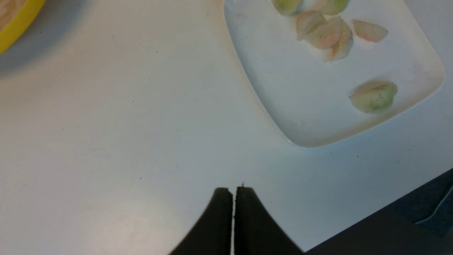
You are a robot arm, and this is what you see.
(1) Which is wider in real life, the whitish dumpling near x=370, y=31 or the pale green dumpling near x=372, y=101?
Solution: the pale green dumpling
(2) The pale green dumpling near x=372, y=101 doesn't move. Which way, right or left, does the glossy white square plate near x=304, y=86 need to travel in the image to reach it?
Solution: right
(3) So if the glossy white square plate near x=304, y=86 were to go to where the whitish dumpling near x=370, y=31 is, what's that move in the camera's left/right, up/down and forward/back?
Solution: right: 9.0 cm; up: 7.4 cm; forward: 1.4 cm
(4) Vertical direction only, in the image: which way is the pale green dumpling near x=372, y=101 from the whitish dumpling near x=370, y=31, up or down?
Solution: down
